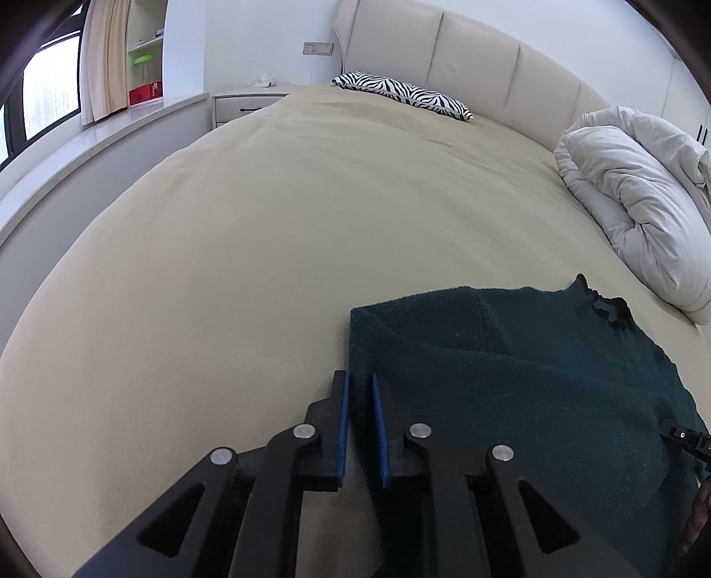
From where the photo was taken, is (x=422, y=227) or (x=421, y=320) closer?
(x=421, y=320)

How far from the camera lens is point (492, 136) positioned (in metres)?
0.764

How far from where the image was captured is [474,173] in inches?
14.31

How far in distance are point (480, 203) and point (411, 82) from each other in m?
1.343

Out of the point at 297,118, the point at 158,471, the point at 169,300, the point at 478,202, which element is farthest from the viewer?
the point at 297,118

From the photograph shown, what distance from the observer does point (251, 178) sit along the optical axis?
0.737 feet

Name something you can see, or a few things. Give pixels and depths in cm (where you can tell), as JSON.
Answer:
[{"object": "zebra pillow", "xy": [404, 94], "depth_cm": 85.3}, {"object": "white duvet", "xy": [635, 191]}, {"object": "nightstand", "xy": [248, 104], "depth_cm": 107.5}, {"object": "beige bedsheet", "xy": [244, 244], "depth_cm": 16.4}]

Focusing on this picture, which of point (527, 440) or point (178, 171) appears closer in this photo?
point (527, 440)

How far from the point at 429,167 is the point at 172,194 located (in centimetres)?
31.1

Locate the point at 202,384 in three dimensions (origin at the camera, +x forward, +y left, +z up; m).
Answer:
(0.104, 0.067, -0.033)

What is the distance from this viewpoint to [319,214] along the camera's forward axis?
0.198 metres

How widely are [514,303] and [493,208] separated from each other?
0.179 meters

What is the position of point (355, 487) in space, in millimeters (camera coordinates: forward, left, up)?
(90, 0, -69)

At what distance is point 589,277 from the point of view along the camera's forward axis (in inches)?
9.70

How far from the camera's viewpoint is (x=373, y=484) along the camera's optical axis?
3.56 inches

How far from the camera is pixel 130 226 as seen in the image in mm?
159

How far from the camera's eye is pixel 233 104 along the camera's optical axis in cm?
107.1

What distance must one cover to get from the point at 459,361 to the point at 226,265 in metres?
0.140
